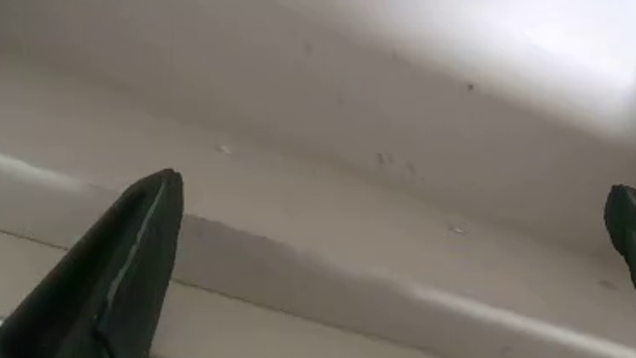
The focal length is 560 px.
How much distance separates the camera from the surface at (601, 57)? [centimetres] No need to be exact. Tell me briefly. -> Approximately 27 centimeters.
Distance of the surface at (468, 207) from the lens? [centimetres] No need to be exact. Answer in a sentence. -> The camera is 28 centimeters from the surface at (468, 207).
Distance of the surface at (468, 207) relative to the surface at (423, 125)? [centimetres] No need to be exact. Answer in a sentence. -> I get 5 centimeters.
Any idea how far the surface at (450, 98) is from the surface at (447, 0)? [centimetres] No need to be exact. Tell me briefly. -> Around 4 centimeters, point to point.
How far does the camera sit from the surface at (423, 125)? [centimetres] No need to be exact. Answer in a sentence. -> It's 27 centimeters away.
